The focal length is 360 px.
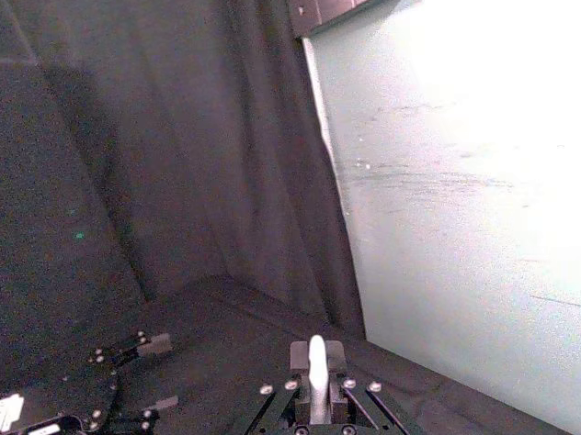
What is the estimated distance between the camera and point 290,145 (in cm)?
83.0

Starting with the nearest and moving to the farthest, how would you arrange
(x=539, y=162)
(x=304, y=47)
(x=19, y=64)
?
(x=539, y=162) → (x=19, y=64) → (x=304, y=47)

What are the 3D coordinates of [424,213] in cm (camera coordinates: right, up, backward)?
(26.6, 0.8, -71.8)

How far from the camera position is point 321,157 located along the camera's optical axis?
832mm

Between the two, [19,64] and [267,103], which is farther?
[267,103]

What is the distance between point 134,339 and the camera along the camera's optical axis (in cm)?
38.5

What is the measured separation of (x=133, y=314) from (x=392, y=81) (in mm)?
699

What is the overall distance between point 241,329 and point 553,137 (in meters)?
0.558

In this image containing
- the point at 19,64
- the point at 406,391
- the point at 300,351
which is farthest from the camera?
the point at 19,64

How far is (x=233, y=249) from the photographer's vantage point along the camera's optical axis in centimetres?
87.8

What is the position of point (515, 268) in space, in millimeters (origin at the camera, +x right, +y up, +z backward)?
(385, -87, -614)

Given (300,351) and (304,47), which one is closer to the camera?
(300,351)

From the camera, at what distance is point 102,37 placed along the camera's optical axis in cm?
67.3

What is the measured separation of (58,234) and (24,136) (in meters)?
0.187

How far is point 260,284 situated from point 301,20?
0.605 meters

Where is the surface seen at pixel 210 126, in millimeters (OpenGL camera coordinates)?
(-174, 200, -790)

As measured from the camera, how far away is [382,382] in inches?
16.48

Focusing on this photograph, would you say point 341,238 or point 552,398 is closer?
point 552,398

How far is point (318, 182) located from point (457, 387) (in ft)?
1.779

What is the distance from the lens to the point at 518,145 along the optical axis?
548 mm

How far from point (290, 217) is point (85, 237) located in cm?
44.0

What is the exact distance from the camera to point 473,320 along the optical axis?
2.329ft

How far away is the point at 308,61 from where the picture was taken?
800 millimetres
